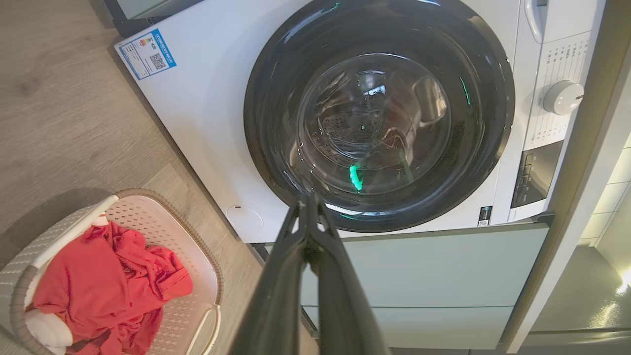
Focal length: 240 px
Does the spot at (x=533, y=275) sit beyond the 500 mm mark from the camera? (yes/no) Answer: Yes
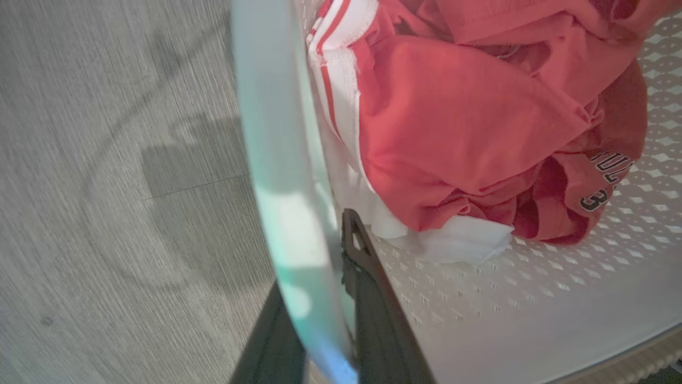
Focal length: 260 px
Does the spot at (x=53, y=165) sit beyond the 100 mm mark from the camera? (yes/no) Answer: Yes
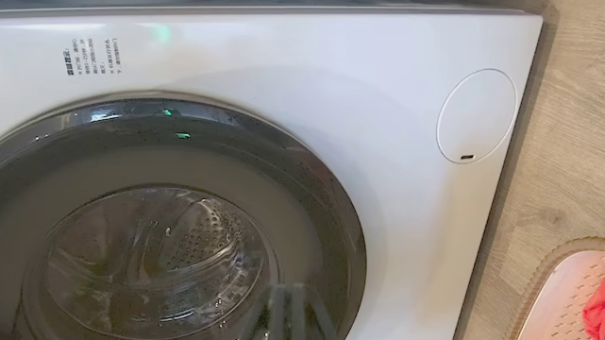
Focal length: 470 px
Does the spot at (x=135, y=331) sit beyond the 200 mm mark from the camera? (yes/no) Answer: Yes
